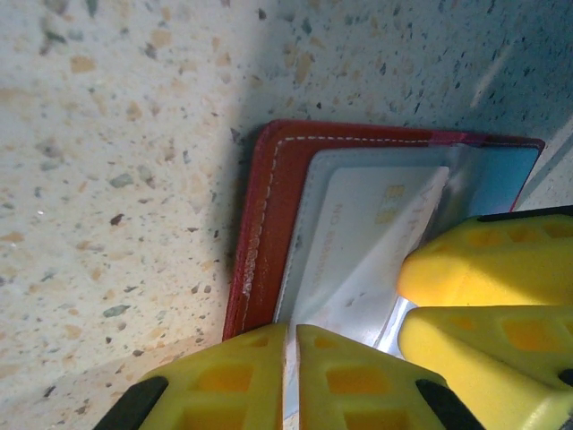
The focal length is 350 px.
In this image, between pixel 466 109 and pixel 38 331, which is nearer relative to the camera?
pixel 38 331

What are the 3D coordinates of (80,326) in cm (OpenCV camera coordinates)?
(-3.8, 2.1, 6.4)

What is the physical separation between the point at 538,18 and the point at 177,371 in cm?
15.1

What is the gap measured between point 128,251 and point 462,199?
11.6cm

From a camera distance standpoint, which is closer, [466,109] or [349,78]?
[349,78]

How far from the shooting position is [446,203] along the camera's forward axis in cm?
12.2

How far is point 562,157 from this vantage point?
21.3 centimetres

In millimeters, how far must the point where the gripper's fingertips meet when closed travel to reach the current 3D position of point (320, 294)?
15

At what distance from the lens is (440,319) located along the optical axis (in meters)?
0.091

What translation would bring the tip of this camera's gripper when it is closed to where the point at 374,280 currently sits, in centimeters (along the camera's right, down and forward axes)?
(2.7, -1.3, 2.0)

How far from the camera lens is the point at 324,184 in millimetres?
78

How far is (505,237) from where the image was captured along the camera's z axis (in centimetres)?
11.7

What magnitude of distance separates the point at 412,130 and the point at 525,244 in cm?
5.7

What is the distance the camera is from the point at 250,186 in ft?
0.224

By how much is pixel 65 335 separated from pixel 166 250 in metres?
0.023

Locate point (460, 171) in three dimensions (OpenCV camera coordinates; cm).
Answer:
(6.0, -1.5, 11.9)

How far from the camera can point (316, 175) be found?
0.075 metres

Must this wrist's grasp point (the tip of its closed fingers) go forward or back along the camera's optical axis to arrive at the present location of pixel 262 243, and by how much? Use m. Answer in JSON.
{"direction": "back", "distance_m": 0.019}

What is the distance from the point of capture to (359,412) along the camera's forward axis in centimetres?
5.7

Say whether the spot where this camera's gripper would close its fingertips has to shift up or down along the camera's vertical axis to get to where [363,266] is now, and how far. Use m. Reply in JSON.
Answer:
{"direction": "up", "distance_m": 0.019}

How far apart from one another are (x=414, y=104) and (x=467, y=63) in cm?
2.5

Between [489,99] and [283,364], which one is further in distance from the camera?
[489,99]

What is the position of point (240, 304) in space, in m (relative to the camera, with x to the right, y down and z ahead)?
(-0.010, 0.020, 0.079)

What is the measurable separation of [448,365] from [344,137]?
63mm

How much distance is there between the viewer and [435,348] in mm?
89
